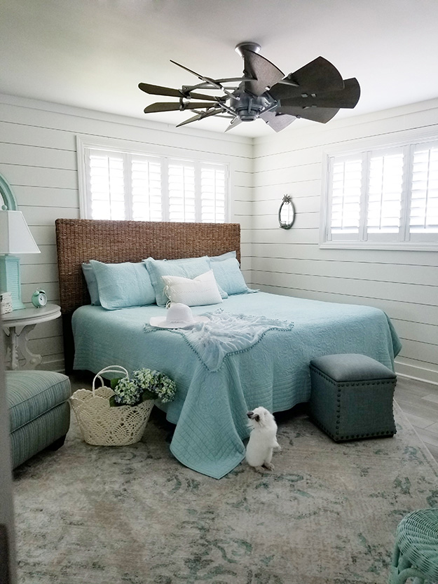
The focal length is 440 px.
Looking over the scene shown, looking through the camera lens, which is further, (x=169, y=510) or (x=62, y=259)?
(x=62, y=259)

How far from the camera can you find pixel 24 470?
7.67 feet

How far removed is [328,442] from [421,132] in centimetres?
272

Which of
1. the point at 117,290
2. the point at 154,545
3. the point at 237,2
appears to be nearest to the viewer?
the point at 154,545

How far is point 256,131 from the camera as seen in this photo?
4.96 metres

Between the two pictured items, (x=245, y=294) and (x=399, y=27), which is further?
(x=245, y=294)

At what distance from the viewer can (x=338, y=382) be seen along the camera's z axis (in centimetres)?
258

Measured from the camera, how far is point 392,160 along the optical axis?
3957mm

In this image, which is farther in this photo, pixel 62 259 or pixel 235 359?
pixel 62 259

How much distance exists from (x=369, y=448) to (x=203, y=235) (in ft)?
9.47

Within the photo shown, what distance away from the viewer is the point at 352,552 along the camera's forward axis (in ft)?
5.68

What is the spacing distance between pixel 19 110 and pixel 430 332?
3980mm

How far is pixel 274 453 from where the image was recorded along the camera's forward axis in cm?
253

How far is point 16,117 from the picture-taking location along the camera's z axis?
368cm

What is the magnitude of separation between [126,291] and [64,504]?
202cm

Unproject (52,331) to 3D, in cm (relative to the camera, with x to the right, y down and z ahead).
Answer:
(-153, 36, 402)

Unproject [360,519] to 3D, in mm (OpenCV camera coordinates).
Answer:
(623, 1002, 1931)

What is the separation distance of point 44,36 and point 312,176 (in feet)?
9.71

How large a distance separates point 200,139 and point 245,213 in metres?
1.05

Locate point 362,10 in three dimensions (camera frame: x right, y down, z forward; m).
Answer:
(0.74, -1.44, 2.24)

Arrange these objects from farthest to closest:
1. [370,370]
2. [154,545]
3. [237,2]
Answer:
[370,370] → [237,2] → [154,545]

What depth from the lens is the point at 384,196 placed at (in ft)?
13.2

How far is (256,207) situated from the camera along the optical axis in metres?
5.42
